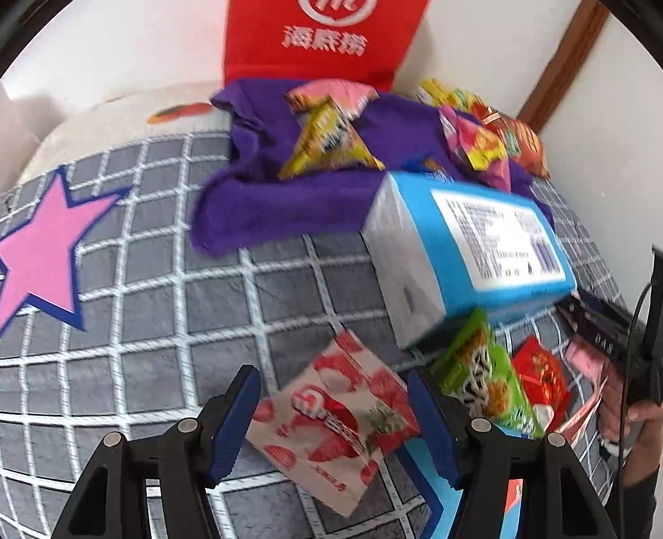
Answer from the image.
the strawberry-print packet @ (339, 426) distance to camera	108 millimeters.
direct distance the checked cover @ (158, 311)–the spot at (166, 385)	42 millimeters.
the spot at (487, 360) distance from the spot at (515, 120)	447 millimeters.
